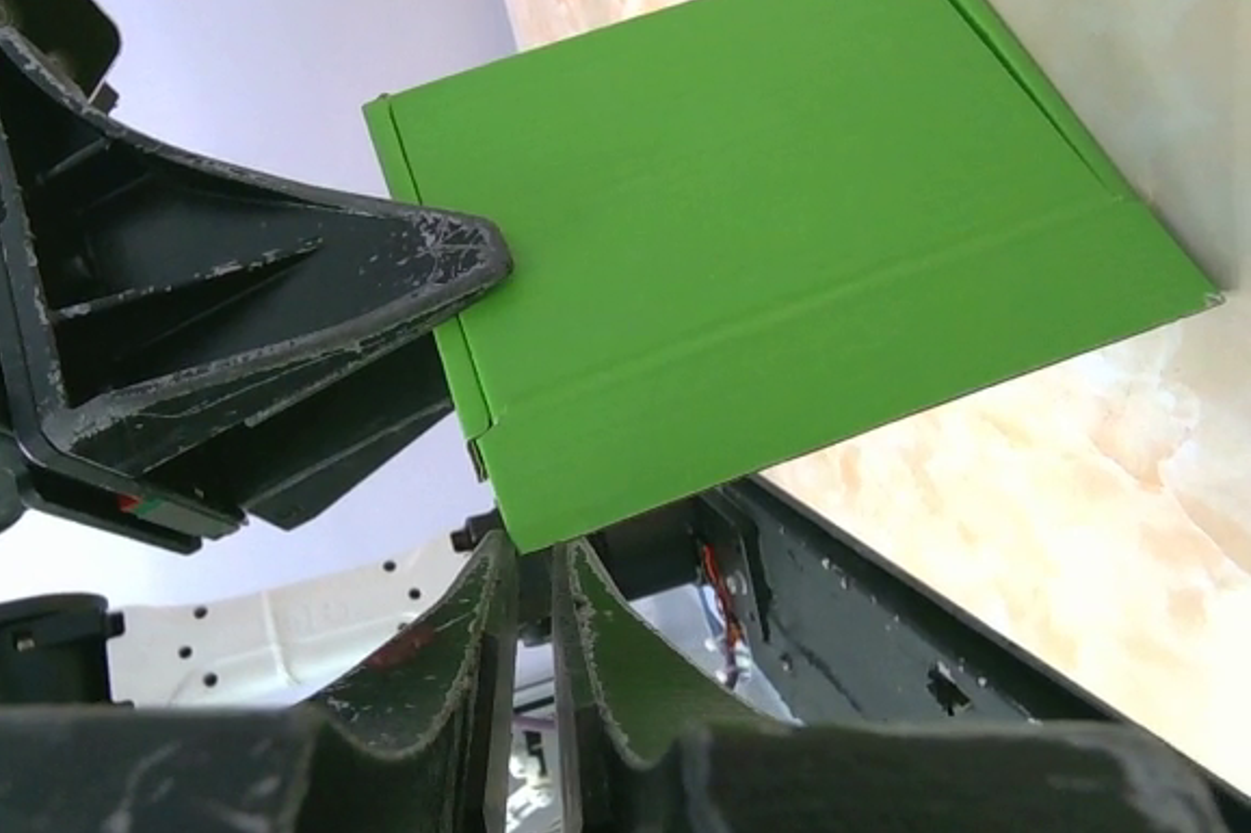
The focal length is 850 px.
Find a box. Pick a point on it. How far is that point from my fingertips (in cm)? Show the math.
Where the fingertips would meet: pixel (537, 544), depth ~ 14.9 cm
Box: pixel (801, 206), depth ~ 15.5 cm
Forward = object depth - fingertip depth = 15.5 - 14.9 = 0.6 cm
Right of the fingertips ~ 4.8 cm
Down from the fingertips ~ -6.1 cm
Straight-line distance = sqrt(forward**2 + right**2 + down**2) = sqrt(0.6**2 + 4.8**2 + (-6.1)**2) = 7.8 cm
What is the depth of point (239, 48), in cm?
70.9
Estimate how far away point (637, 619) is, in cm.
10.0
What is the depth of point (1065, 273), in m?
0.143
